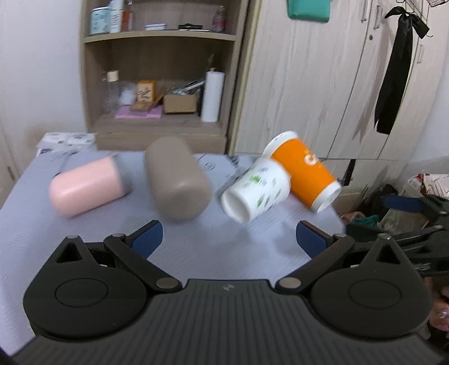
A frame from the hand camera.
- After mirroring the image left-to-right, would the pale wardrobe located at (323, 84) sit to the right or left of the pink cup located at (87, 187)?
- Left
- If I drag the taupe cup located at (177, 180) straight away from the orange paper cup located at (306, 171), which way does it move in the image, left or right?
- Left
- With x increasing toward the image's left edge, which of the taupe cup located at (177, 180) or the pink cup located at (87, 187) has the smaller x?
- The taupe cup
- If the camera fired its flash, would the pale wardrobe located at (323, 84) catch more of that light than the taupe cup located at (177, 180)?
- No
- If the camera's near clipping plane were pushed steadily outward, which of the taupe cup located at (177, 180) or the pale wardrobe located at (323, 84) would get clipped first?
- The taupe cup
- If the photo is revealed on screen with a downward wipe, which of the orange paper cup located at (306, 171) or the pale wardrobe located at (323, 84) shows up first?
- The pale wardrobe
